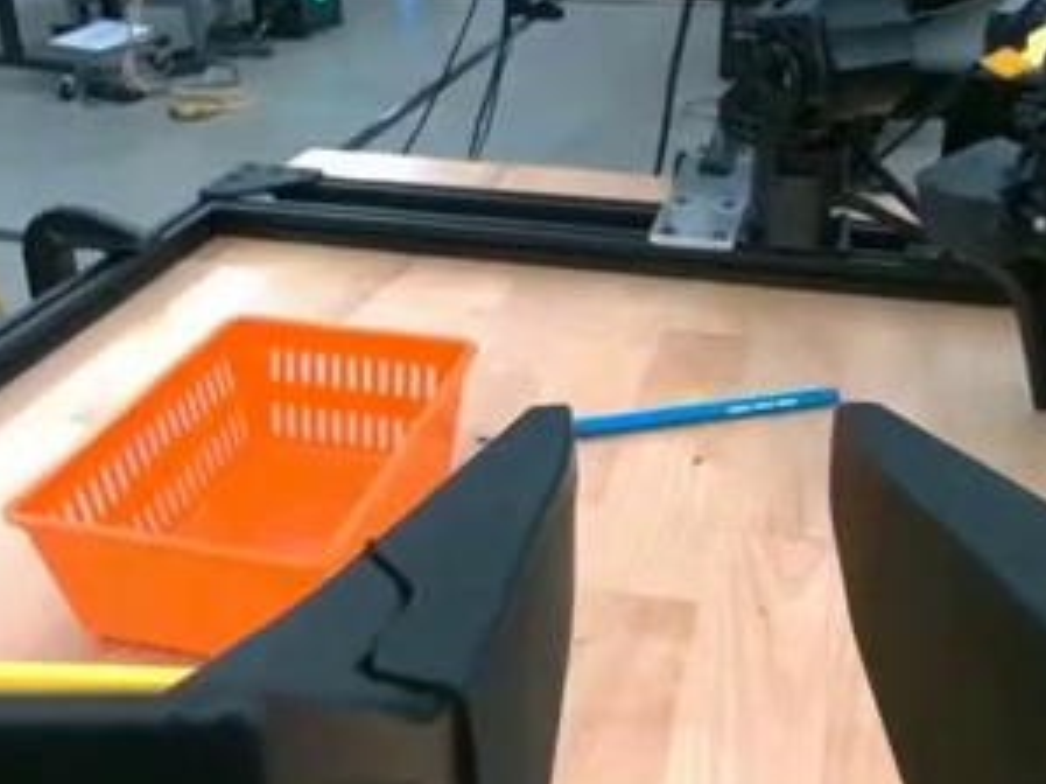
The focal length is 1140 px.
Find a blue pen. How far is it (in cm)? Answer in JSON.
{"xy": [683, 414], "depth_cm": 51.8}
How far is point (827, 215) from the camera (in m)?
0.663
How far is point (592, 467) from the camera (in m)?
0.486
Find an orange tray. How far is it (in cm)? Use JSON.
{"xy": [278, 449], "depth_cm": 48.9}
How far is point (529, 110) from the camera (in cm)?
344.2
